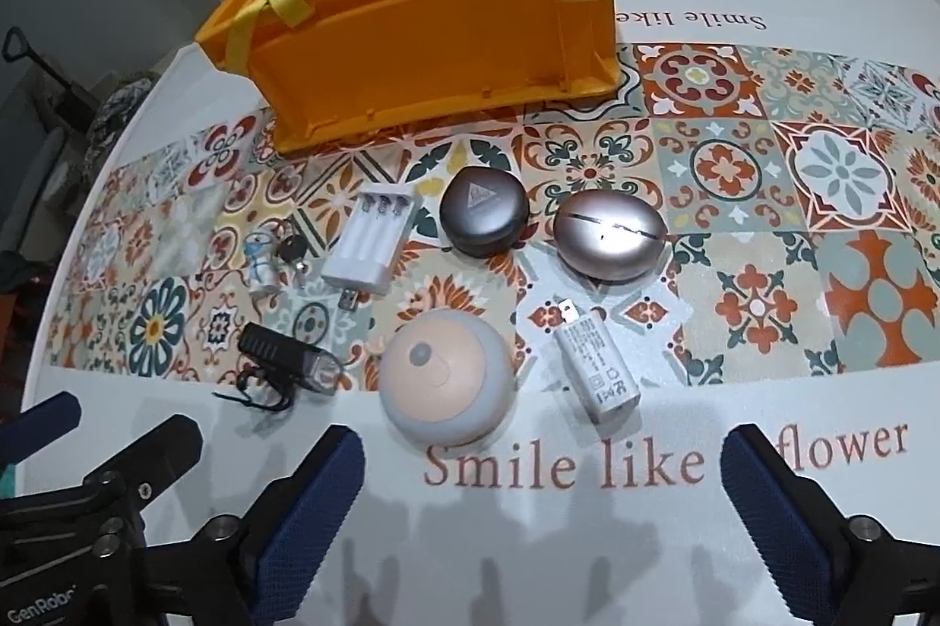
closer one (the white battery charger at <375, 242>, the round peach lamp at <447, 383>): The round peach lamp.
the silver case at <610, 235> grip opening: 0.063 m.
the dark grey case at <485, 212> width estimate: 0.054 m.
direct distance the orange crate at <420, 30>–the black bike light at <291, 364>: 0.223 m.
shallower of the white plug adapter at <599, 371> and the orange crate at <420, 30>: The white plug adapter.
